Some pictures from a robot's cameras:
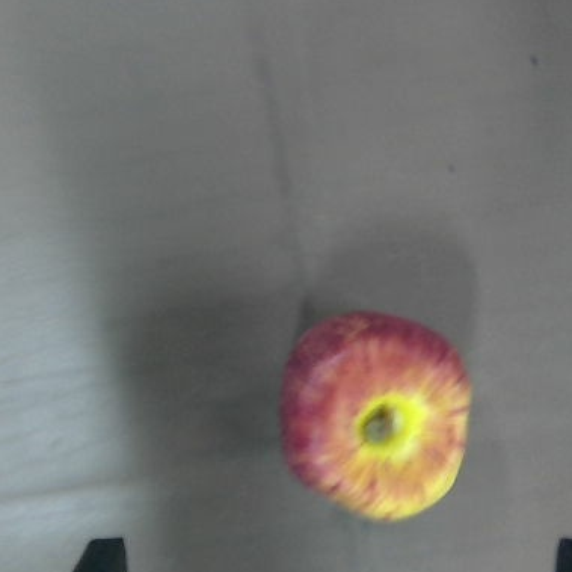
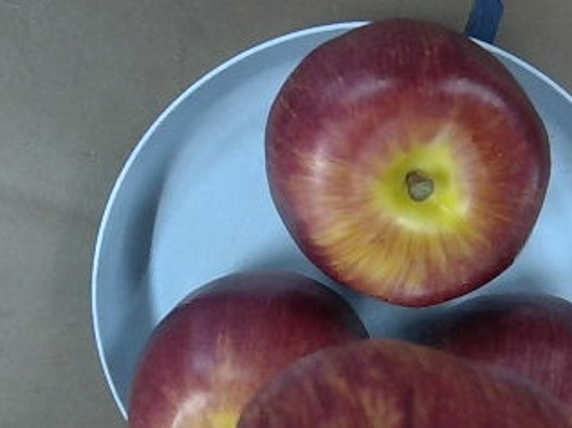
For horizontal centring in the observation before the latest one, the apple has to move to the left.
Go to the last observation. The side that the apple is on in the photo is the right.
